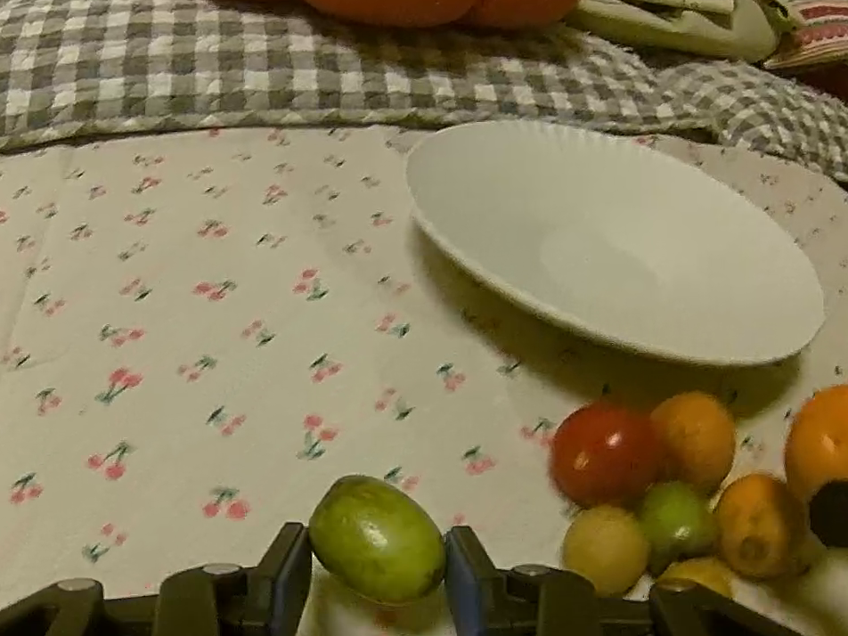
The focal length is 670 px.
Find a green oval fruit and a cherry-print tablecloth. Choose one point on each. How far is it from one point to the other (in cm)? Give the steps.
Green oval fruit: at (377, 552), depth ≈ 14.3 cm
Cherry-print tablecloth: at (77, 365), depth ≈ 23.6 cm
Offset across the image ≈ 12.3 cm
Depth offset = 23.6 − 14.3 = 9.3 cm
Total distance = √(offset across the image² + depth offset²) = √(12.3² + 9.3²) = 15.4 cm
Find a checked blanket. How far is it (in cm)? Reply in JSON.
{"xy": [121, 53], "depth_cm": 36.1}
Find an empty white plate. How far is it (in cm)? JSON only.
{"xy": [611, 240], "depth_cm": 33.6}
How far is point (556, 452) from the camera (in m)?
0.212
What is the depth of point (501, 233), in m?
0.308
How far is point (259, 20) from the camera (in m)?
0.400
